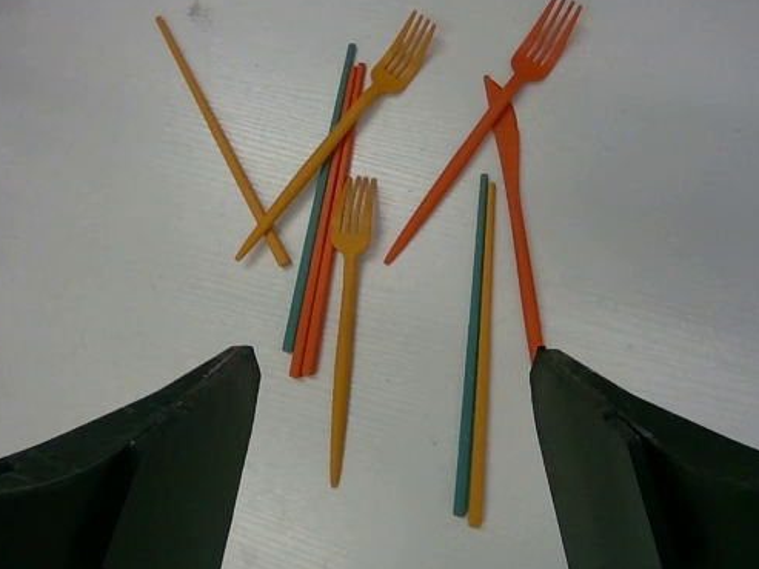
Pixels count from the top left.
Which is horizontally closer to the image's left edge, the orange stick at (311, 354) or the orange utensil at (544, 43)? The orange stick.
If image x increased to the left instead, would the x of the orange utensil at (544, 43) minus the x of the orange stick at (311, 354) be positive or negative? Negative.
